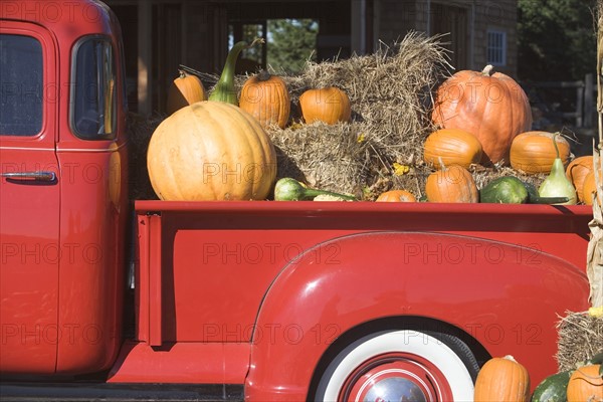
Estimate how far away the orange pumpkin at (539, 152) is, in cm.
481.2
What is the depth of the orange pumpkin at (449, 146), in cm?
479.3
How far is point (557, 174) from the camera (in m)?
4.281
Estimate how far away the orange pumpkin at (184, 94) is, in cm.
492.6
